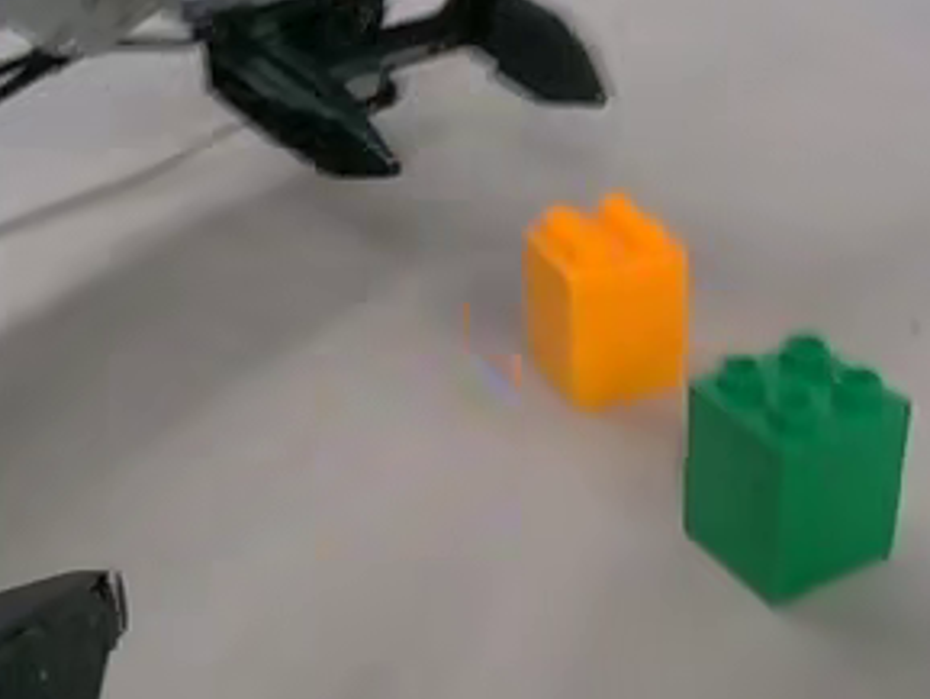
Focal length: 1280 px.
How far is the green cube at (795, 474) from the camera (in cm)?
25.6
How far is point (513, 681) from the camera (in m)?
0.244
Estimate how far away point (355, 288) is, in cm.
37.8
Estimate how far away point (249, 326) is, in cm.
36.4
